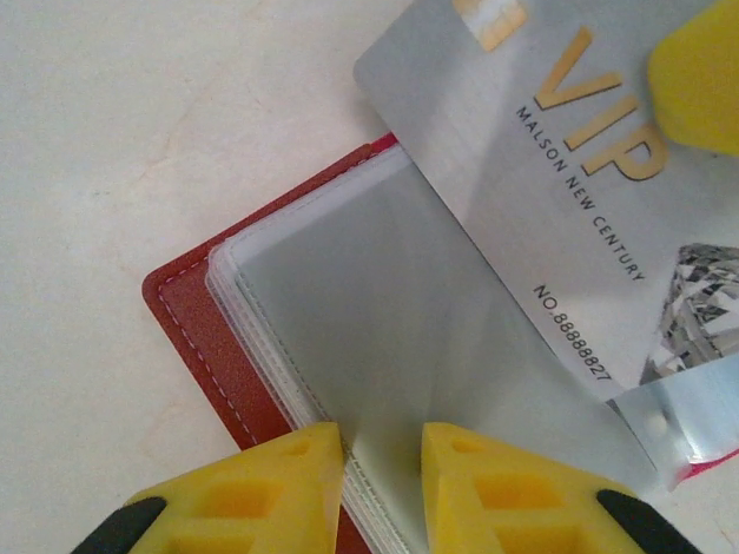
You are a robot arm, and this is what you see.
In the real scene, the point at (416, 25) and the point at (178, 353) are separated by 3 inches, point to point.
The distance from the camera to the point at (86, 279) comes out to 4 inches.
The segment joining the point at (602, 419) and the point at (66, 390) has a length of 5 inches.
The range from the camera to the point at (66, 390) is 4 inches.
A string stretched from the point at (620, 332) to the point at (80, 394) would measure 4 inches.
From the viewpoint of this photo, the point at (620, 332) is 3 inches away.
